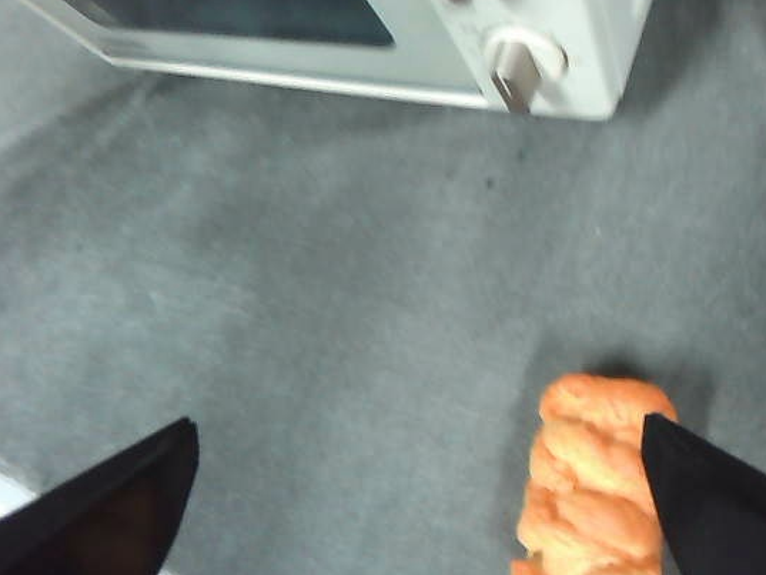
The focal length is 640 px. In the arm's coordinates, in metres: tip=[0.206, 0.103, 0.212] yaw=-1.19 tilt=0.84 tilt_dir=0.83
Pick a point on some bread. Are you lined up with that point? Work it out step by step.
Bread: at (589, 534)
Going straight down, the gripper lands at: (587, 486)
Offset right in the image: about -0.001 m
Offset up in the image: about -0.018 m
Image right, in the arm's axes = (cos(yaw), sin(yaw)) = (cos(-1.19), sin(-1.19)) = (0.372, -0.928)
Image up, in the arm's axes = (-sin(yaw), cos(yaw)) = (0.928, 0.372)
Move = offset right * image right + offset up * image up = -0.001 * (0.372, -0.928) + (-0.018) * (0.928, 0.372) = (-0.017, -0.006) m
Goal = tip + move = (0.206, 0.103) + (-0.017, -0.006) = (0.189, 0.097) m
Length of the move = sqrt((-0.017)^2 + (-0.006)^2) = 0.018 m
Lined up (within 0.02 m)? 0.018 < 0.02, so yes
